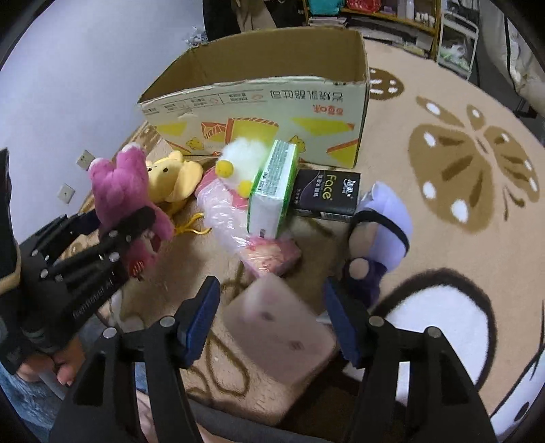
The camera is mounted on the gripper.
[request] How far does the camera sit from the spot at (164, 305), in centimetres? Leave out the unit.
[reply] 19.4
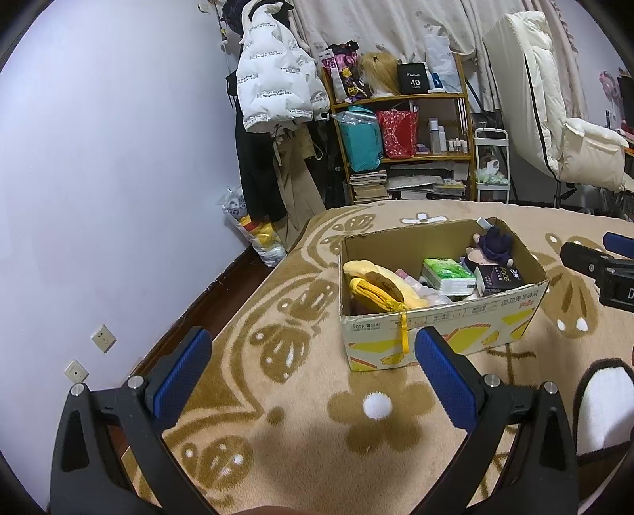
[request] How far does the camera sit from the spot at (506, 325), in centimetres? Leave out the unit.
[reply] 21.3
